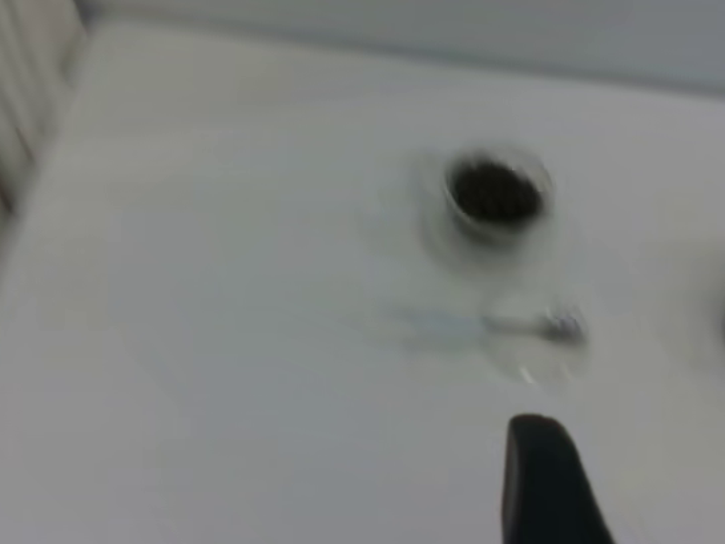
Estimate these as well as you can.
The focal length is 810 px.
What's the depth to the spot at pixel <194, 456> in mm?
586 mm

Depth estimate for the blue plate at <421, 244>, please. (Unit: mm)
I don't see a blue plate.

